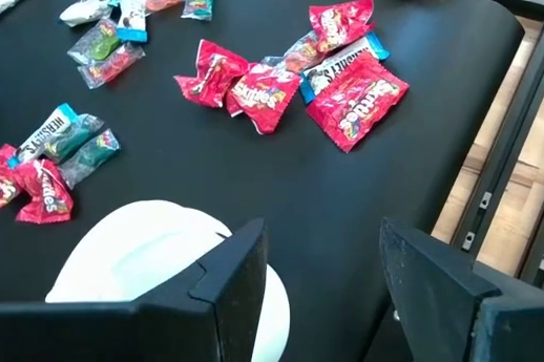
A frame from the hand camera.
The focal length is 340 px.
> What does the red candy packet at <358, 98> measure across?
81 mm.
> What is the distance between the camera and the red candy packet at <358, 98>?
318 mm.
